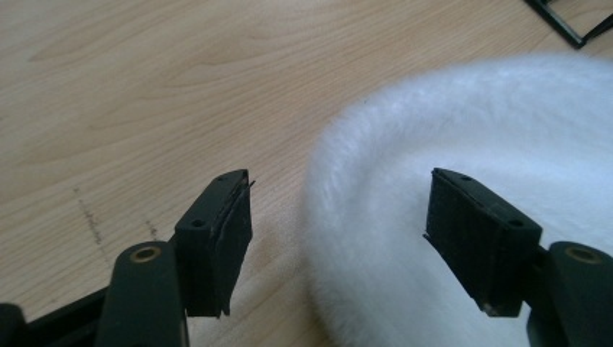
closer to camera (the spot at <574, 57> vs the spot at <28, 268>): The spot at <28, 268>.
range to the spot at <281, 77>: 16.8 centimeters.
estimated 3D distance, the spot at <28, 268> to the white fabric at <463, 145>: 20.6 centimeters.
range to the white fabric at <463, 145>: 15.8 centimeters.
